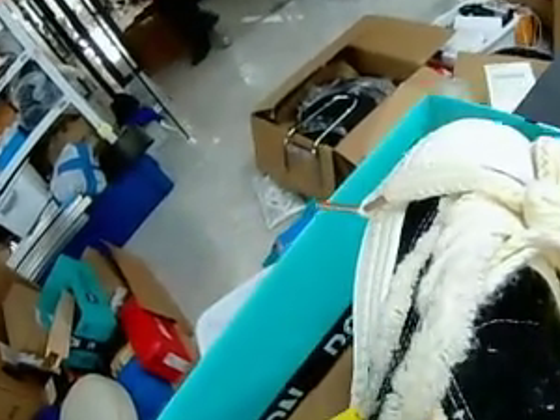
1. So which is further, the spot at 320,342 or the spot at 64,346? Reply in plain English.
Of the two, the spot at 320,342 and the spot at 64,346, the farther is the spot at 64,346.
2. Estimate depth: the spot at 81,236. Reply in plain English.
From where the picture was taken, the spot at 81,236 is about 5.9 feet away.
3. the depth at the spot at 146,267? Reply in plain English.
The spot at 146,267 has a depth from the camera of 5.5 feet.
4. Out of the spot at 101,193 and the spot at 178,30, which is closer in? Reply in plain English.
For the spot at 101,193 versus the spot at 178,30, closer to the camera is the spot at 101,193.
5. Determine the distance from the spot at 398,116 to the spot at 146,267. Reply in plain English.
Straight-line distance, the spot at 398,116 to the spot at 146,267: 4.0 feet.
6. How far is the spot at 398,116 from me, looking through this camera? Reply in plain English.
The estimated depth of the spot at 398,116 from the camera is 3.5 feet.
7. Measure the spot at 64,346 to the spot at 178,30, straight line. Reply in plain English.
The direct distance between the spot at 64,346 and the spot at 178,30 works out to 9.1 feet.
